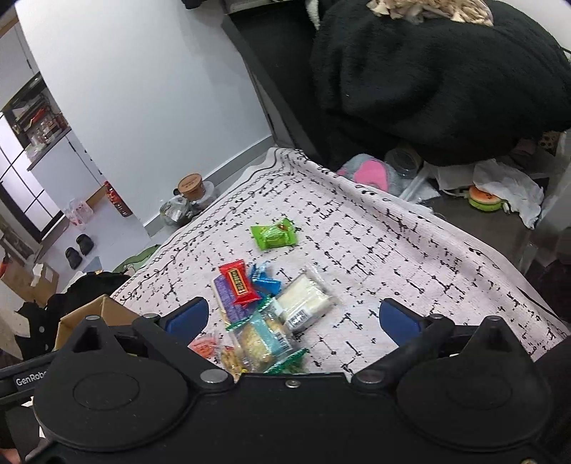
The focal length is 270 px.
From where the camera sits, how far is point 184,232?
1.556 ft

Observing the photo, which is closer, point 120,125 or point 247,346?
point 247,346

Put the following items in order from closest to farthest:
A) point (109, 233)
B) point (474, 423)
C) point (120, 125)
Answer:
point (474, 423) < point (120, 125) < point (109, 233)

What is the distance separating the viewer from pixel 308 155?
16.23 inches

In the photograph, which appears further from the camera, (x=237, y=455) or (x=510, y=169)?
(x=510, y=169)

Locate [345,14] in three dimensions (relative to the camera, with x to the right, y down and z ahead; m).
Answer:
(0.079, -0.328, 0.292)

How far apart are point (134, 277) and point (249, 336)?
1.032 ft

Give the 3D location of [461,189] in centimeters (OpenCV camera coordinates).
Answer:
(26.8, -7.1, 36.0)

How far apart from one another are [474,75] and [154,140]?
52.02 inches

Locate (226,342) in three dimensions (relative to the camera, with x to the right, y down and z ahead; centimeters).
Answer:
(-8.4, 13.6, 30.9)

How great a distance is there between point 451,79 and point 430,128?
2.91 inches

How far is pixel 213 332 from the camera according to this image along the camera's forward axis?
0.323 metres

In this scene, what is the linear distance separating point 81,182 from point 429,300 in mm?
2633

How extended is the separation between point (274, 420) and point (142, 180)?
143.2cm

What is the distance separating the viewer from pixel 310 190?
428 mm

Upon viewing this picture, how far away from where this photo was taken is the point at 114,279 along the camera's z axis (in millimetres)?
1006

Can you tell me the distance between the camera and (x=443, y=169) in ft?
1.117

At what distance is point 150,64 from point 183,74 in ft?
0.600

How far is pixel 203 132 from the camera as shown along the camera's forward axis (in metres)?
1.274

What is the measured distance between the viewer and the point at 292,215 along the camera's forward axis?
406 millimetres

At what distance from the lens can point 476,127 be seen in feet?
0.816

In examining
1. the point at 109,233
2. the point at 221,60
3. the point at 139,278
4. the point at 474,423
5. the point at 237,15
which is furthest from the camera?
the point at 109,233

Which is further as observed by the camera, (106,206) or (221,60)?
(106,206)
